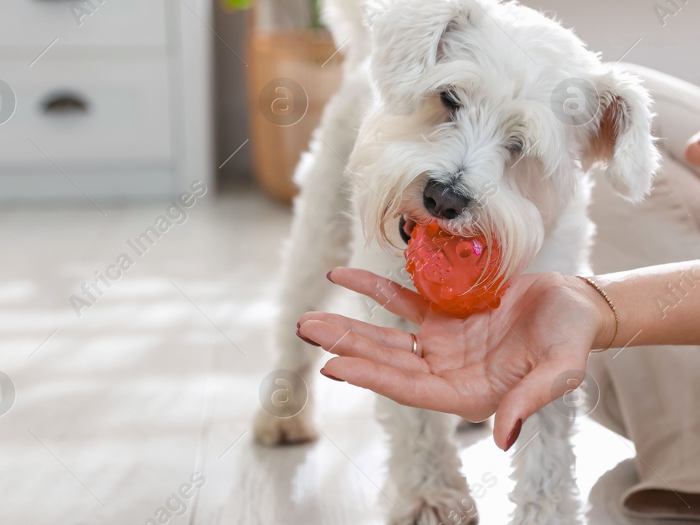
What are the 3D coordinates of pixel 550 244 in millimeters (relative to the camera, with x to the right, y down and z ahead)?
(243, -22, 1081)

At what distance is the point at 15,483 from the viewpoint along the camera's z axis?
4.34 feet

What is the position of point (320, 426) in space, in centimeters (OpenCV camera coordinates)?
(-5, 27, 153)

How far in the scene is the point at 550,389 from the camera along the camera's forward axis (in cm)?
79

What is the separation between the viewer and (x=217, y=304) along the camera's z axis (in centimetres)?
218

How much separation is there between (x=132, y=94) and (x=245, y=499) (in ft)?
7.22

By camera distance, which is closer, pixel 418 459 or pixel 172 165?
pixel 418 459

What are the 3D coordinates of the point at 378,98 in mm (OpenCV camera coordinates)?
(36, -202, 1115)

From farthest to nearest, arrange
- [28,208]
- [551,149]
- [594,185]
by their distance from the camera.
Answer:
1. [28,208]
2. [594,185]
3. [551,149]

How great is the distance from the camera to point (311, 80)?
2.94m

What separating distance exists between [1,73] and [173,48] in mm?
565

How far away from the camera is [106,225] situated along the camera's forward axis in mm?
2956

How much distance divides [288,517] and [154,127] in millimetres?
2232

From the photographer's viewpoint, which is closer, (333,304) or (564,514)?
(564,514)

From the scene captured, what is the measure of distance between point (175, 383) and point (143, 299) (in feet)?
1.83

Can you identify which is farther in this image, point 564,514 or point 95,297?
point 95,297

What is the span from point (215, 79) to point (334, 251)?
7.92 ft

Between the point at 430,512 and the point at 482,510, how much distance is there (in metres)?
0.10

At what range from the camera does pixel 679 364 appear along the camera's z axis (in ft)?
4.02

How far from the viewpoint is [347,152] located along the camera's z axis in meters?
1.37

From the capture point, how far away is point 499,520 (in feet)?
3.94

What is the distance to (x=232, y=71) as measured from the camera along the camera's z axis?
3698 millimetres

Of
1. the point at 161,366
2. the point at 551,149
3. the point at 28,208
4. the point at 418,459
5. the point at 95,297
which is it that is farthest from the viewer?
the point at 28,208
